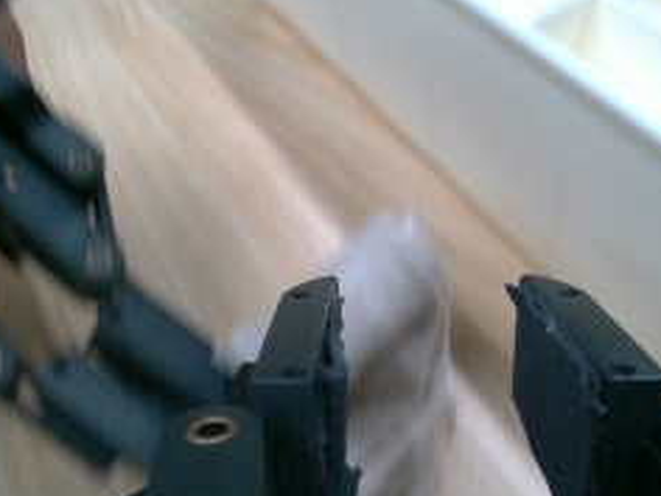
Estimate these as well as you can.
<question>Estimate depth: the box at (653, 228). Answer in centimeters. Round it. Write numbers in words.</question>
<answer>Twelve centimetres</answer>
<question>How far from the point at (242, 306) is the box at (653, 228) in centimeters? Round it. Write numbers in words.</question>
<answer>Twelve centimetres</answer>
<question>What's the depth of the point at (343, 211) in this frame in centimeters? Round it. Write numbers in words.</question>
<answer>Twenty-one centimetres</answer>
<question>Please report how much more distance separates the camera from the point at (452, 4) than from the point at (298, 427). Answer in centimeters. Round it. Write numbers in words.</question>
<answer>Eight centimetres</answer>
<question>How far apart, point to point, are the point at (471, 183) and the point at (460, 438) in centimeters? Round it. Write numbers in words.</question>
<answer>Eight centimetres</answer>
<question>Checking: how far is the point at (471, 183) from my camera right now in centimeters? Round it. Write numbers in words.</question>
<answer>Nineteen centimetres</answer>
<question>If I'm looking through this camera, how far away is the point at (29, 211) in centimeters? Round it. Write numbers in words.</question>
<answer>Thirteen centimetres</answer>
